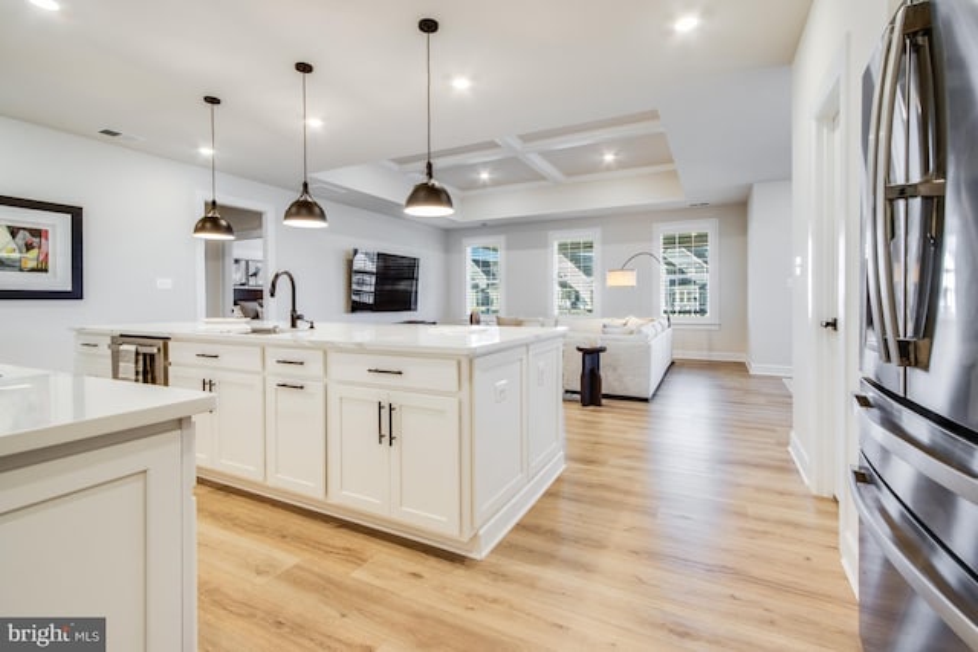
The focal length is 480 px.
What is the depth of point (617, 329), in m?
5.254
